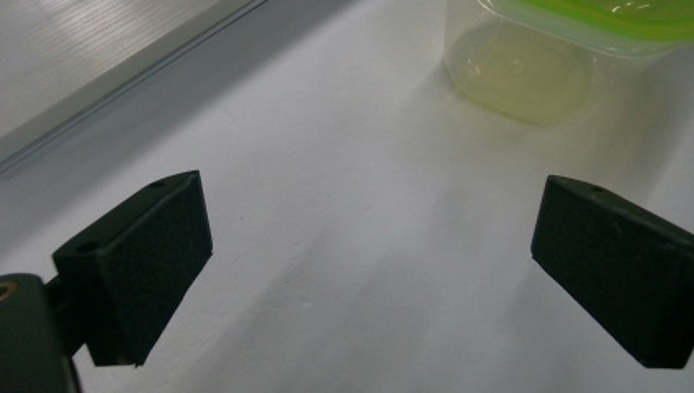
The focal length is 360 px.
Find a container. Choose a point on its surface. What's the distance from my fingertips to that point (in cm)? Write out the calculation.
Where the fingertips would meet: at (378, 202), depth ~ 11.2 cm
Container: at (540, 53), depth ~ 18.5 cm
Ahead = object depth - fingertip depth = 18.5 - 11.2 = 7.3 cm
Right of the fingertips ~ 9.2 cm
Down from the fingertips ~ -7.7 cm
Distance = sqrt(ahead**2 + right**2 + down**2) = sqrt(7.3**2 + 9.2**2 + (-7.7)**2) = 14.0 cm
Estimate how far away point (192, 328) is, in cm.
12.5
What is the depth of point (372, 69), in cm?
18.4
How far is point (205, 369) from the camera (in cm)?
11.8
